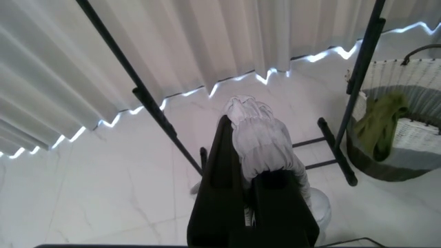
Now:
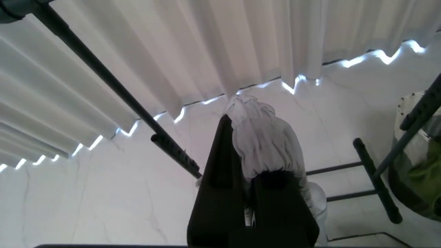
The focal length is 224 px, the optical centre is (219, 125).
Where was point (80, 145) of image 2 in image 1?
[62, 136]
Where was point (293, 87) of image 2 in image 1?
[266, 79]
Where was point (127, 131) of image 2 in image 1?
[110, 123]
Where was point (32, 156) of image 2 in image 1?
[10, 149]
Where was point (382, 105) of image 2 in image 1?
[342, 91]
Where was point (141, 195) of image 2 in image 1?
[123, 180]
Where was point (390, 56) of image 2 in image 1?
[347, 51]
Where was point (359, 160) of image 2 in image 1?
[322, 135]
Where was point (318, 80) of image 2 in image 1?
[287, 72]
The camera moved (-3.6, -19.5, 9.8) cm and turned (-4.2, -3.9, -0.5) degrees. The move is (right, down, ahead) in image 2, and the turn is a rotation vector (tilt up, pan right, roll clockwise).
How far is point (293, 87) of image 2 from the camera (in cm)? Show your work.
In image 1: (266, 79)
Lens distortion: small
With the camera's turn undone = (266, 79) rotated by (4.2, 3.9, 0.5) degrees = (284, 61)
Shift in y = 61 - 87 = -26 px
Pixels from centre = 61 - 125 = -64 px
Depth = (focal length × move down - pixels from centre × move ahead) / shift = (224 × (-19.5) - (-64) × 9.8) / (-26) = (-4368 - (-627.2)) / (-26) = -3740.8 / (-26) = 143.9 cm
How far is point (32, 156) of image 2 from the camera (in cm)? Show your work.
In image 1: (10, 149)
Lens distortion: small
With the camera's turn undone = (10, 149) rotated by (4.2, 3.9, 0.5) degrees = (38, 130)
Shift in y = 130 - 156 = -26 px
Pixels from centre = 130 - 125 = 5 px
Depth = (focal length × move down - pixels from centre × move ahead) / shift = (224 × (-19.5) - 5 × 9.8) / (-26) = (-4368 - 49) / (-26) = -4417 / (-26) = 169.9 cm
